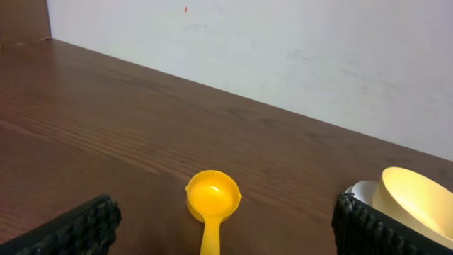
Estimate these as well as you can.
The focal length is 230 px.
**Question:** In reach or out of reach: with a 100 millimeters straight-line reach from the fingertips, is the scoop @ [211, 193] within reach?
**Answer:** no

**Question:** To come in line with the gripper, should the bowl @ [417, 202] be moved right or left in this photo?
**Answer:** left

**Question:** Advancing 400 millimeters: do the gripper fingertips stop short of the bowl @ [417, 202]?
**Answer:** no

